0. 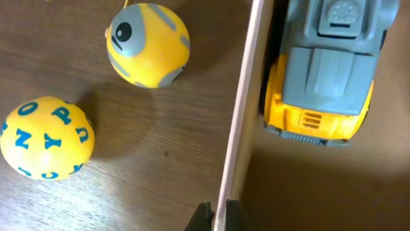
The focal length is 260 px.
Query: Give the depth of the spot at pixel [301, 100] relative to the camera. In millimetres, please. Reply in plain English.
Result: The estimated depth of the spot at pixel [301, 100] from the camera is 130 mm.
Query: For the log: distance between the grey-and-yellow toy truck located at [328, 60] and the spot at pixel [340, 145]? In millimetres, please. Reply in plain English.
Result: The segment joining the grey-and-yellow toy truck located at [328, 60] and the spot at pixel [340, 145] has a length of 75 mm.
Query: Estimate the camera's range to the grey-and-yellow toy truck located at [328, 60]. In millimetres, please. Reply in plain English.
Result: The grey-and-yellow toy truck located at [328, 60] sits 121 mm from the camera.
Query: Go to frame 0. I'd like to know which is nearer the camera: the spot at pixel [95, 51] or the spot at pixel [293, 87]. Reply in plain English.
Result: When the spot at pixel [95, 51] and the spot at pixel [293, 87] are compared by distance to the camera, the closer is the spot at pixel [293, 87].
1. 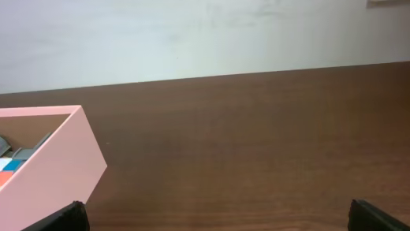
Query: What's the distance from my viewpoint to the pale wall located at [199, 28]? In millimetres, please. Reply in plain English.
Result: The depth of the pale wall located at [199, 28] is 564 mm.
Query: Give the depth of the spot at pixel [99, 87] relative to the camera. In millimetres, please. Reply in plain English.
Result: The scene depth at the spot at pixel [99, 87] is 627 mm.
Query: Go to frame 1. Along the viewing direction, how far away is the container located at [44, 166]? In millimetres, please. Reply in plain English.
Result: The camera's distance to the container located at [44, 166] comes out to 254 mm.
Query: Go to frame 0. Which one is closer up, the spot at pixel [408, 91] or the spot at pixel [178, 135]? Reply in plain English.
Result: Of the spot at pixel [408, 91] and the spot at pixel [178, 135], the lower depth value goes to the spot at pixel [408, 91].
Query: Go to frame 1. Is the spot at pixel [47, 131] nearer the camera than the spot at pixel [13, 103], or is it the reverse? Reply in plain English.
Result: Measured from the camera, the closer of the spot at pixel [47, 131] and the spot at pixel [13, 103] is the spot at pixel [47, 131].
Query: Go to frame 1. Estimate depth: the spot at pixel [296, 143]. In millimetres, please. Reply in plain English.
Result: The camera sees the spot at pixel [296, 143] at a depth of 377 mm.
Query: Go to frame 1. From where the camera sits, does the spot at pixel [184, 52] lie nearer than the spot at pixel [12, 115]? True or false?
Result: False.
